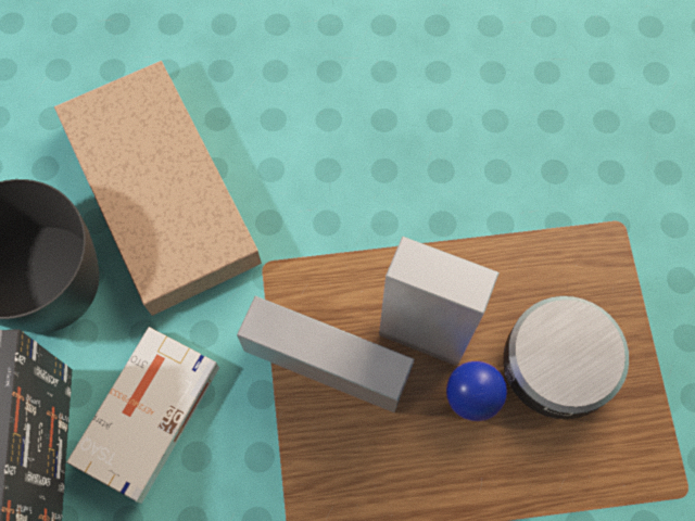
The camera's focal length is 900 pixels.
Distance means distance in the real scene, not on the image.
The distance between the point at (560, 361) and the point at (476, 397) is 2.6 in.
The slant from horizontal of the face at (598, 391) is 0°.
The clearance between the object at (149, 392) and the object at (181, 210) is 0.6 in.
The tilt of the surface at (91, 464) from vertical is 90°.
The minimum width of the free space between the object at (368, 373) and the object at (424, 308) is 0.7 in.
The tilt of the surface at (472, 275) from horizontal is 0°.
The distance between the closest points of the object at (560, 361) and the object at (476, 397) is 0.3 in.
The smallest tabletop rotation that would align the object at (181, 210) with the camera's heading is 27°.
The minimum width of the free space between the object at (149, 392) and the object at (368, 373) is 0.8 in.
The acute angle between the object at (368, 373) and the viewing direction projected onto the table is 67°.
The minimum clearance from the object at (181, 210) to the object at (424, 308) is 4.1 in.
